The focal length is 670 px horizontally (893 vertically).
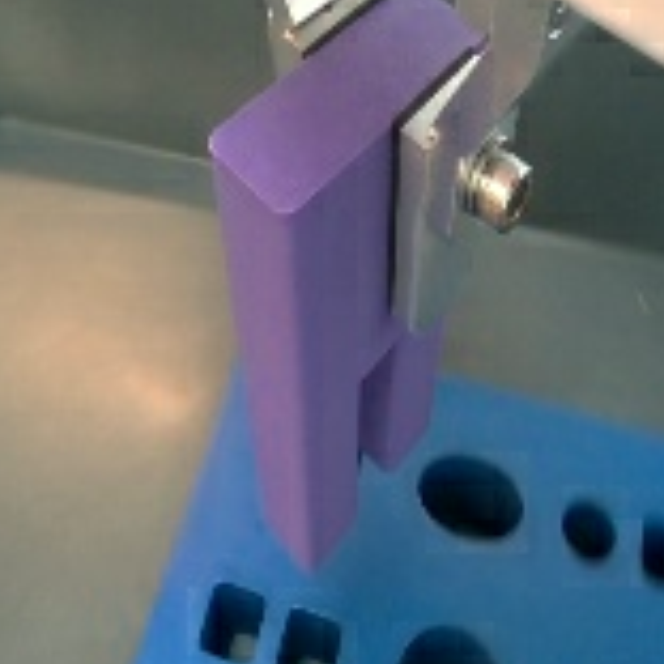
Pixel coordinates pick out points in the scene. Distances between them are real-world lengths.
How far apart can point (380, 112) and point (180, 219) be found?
337 mm

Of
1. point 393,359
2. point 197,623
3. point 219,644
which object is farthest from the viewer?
point 219,644

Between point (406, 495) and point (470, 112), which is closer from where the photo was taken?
point (470, 112)

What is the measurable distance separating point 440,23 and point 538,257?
30.2 cm

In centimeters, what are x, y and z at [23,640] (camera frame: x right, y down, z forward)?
(-14.8, 11.1, 31.3)

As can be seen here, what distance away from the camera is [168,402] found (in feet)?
1.225

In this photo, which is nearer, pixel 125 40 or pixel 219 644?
pixel 219 644

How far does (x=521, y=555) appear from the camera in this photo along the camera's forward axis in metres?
0.273

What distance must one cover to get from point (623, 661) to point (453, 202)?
194 mm

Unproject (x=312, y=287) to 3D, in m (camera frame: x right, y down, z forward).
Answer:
(-0.003, -0.006, 0.124)

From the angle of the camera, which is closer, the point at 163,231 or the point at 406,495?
the point at 406,495

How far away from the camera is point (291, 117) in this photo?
4.81 inches

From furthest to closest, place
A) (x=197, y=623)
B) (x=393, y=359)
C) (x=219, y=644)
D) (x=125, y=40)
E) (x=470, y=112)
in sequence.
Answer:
(x=125, y=40) > (x=219, y=644) > (x=197, y=623) > (x=393, y=359) > (x=470, y=112)

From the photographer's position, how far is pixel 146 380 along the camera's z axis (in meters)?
0.381

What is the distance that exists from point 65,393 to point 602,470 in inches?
11.25

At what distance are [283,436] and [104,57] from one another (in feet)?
1.158

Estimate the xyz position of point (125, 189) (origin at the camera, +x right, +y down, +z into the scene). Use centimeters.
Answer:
(-13.9, -7.2, 45.4)

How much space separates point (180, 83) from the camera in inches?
17.22

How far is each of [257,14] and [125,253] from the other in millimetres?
137

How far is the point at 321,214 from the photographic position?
11.7 cm

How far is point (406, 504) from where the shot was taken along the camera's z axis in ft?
0.935

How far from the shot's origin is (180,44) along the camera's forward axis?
1.382 feet

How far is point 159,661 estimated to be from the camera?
10.16 inches
